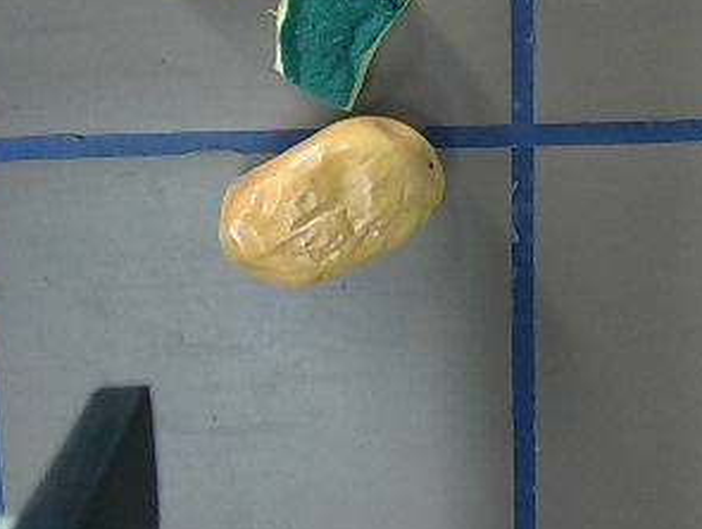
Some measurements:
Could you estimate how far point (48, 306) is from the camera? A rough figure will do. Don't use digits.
forty-nine centimetres
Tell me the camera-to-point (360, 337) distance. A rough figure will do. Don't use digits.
forty-eight centimetres
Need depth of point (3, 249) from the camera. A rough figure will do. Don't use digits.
forty-nine centimetres
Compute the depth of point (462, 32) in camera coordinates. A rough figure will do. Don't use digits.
forty-six centimetres
